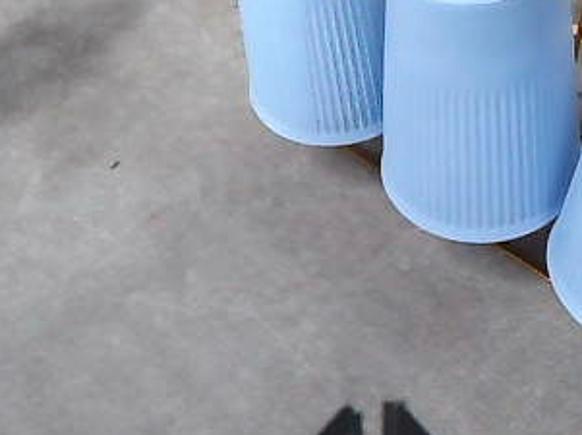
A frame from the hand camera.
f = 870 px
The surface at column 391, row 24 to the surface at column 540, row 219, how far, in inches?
approximately 3.7 in

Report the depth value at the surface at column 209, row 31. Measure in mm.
approximately 499 mm

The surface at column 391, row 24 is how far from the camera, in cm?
approximately 29.3 cm

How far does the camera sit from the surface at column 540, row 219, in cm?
approximately 32.1 cm

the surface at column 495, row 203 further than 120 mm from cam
yes

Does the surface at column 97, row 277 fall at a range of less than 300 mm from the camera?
no

